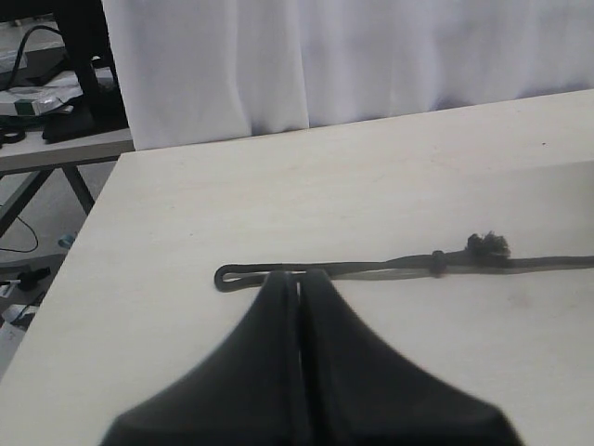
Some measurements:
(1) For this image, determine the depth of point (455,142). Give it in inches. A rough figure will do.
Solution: 23 in
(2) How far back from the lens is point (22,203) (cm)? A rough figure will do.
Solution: 117 cm
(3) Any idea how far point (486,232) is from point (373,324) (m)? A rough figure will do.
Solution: 0.16 m
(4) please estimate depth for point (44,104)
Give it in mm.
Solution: 782 mm
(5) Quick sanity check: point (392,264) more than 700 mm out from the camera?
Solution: no
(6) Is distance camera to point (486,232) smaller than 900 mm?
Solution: yes
